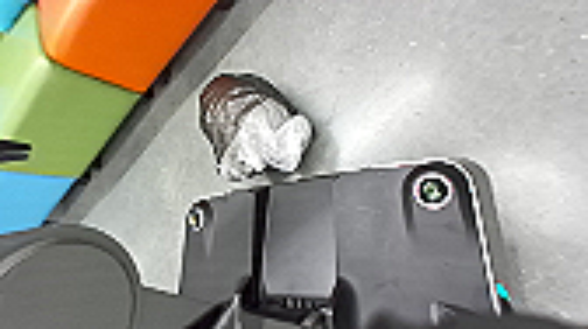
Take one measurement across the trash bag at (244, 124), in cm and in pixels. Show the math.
Physical span: about 26.8 cm
Endpoints: (205, 132), (298, 114)
Span in pixels = sqrt((298 - 205)^2 + (132 - 114)^2) = 95 px
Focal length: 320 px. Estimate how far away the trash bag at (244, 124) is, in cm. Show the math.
Depth = focal length * physical span / span in pixels = 320 * 26.8 / 95 = 90.3 cm
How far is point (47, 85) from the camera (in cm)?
111.9
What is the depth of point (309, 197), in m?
0.675
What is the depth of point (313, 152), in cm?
94.8
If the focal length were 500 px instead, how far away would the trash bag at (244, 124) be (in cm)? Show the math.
Depth = focal length * physical span / span in pixels = 500 * 26.8 / 95 = 141.1 cm
